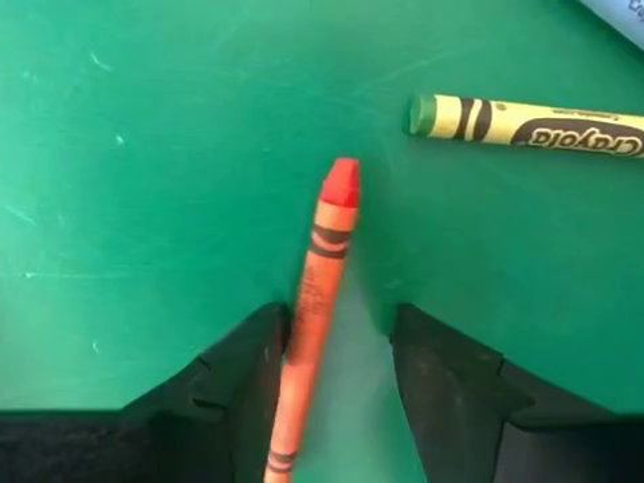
Estimate the camera's range to the crayons @ (313, 281). Report lengths in cm. No need to be exact. Leave out the unit.
Answer: 10
Where along the depth axis is the spot at pixel (388, 455), counting from the camera in cm? No need to be exact. Leave out the unit.
Answer: 12
Camera distance of the spot at pixel (193, 273) in cm? No need to be exact. Leave out the unit.
Answer: 10
Distance of the spot at pixel (366, 301) from camera < 15 centimetres? True or false?
Answer: True.
Need depth of the spot at pixel (352, 224) from the camera. Report lengths in cm. No need to be exact. Leave out the unit.
Answer: 9
Give me the range from the camera to the spot at pixel (412, 52). Report lengths in cm. No need to be exact. Leave out the unit.
Answer: 9
what is distance of the spot at pixel (361, 401) to the camera
Report lengths in cm. No need to be exact. Leave out the unit.
Answer: 11
How far away does the spot at pixel (285, 222) sit from the point where this was shot in cm? No need to be exact. Leave out the unit.
Answer: 10
